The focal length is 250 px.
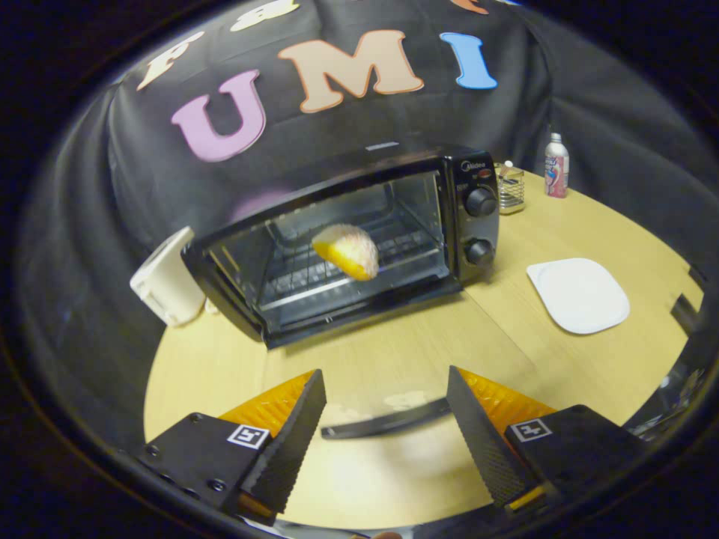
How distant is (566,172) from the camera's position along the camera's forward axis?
0.355 meters

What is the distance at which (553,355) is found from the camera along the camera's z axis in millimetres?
181

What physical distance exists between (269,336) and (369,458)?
0.193m

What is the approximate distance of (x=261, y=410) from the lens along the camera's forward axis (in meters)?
0.089

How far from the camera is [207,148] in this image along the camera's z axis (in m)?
0.524

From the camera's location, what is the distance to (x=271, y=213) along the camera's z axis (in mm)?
196

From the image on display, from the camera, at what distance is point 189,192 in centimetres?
59.9

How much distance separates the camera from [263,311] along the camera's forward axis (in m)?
0.269

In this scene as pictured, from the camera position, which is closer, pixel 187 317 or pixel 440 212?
pixel 440 212

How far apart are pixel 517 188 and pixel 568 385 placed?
0.410m

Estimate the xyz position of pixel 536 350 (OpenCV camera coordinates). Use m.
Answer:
(0.183, 0.097, 0.194)

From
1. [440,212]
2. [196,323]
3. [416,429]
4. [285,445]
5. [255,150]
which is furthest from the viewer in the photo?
[255,150]

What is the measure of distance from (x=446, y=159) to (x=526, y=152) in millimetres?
771

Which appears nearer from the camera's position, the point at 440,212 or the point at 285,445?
the point at 285,445

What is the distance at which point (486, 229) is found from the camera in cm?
23.9

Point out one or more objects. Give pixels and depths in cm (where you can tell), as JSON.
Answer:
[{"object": "round wooden table", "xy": [426, 337], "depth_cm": 25.6}, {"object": "black toaster oven", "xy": [471, 224], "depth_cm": 23.3}, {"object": "wire rack", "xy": [321, 288]}, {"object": "white box-like appliance", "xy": [164, 281]}, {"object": "small wire holder", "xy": [510, 187]}, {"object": "bottle", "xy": [556, 166], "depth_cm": 35.7}]

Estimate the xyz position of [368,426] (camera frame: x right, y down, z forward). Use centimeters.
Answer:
(0.3, 16.8, 18.6)

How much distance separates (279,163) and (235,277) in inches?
19.77
